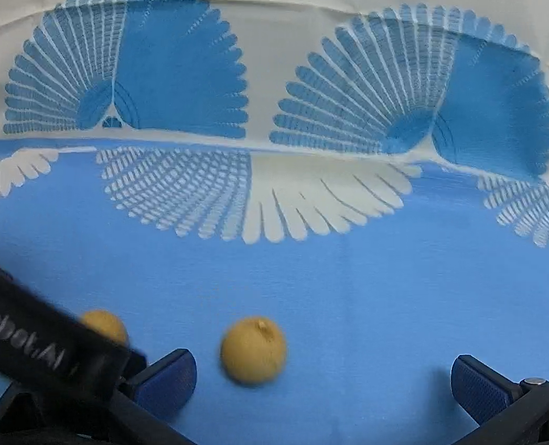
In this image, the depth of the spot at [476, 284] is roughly 19.7 cm.
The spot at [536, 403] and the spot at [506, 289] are 14.6 cm apart.
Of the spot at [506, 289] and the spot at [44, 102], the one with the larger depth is the spot at [44, 102].
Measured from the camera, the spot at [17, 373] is 6.6 cm away.
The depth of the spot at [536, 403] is 6.7 cm.
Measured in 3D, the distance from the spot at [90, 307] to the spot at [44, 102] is 27.9 cm.
